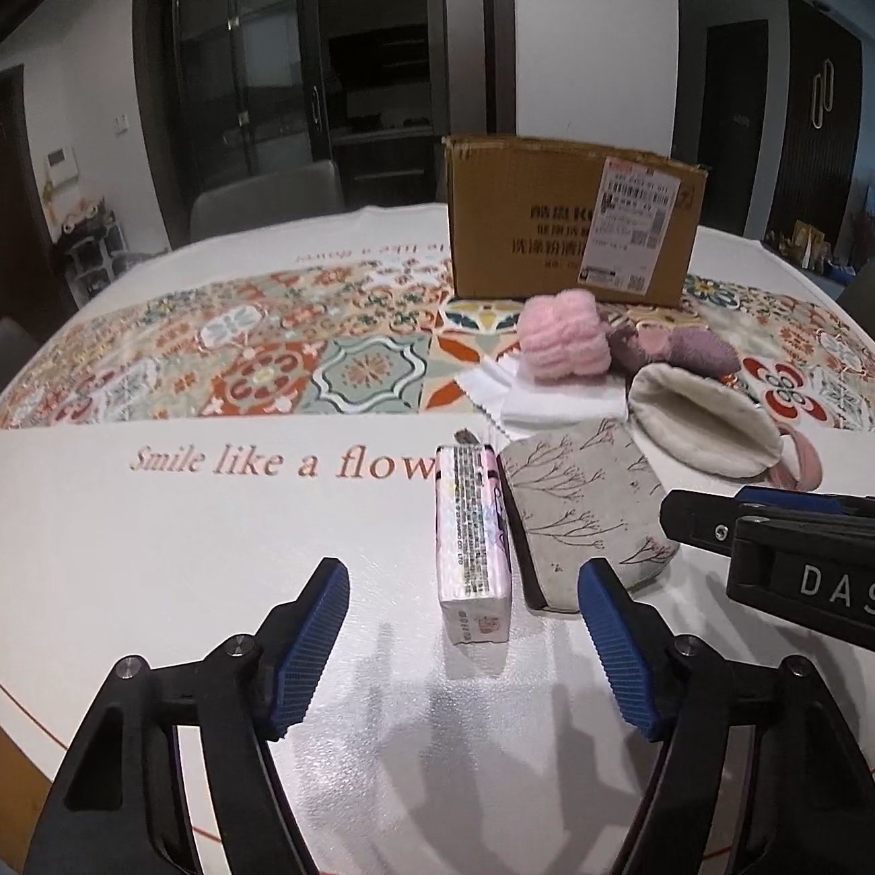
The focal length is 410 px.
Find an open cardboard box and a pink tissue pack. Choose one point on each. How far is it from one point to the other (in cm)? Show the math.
Open cardboard box: pixel (569, 229), depth ≈ 31.3 cm
Pink tissue pack: pixel (472, 532), depth ≈ 14.8 cm
Gap in the image plane ≈ 24.2 cm
Depth gap = 31.3 - 14.8 = 16.5 cm
Total distance = √(gap in the image plane² + depth gap²) = √(24.2² + 16.5²) = 29.3 cm
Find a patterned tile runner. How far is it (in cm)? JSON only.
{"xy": [233, 357], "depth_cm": 33.2}
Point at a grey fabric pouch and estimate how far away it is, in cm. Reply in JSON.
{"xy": [586, 512], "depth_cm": 19.4}
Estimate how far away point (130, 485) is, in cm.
23.2
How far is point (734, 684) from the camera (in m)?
0.060
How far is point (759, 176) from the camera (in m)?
1.683
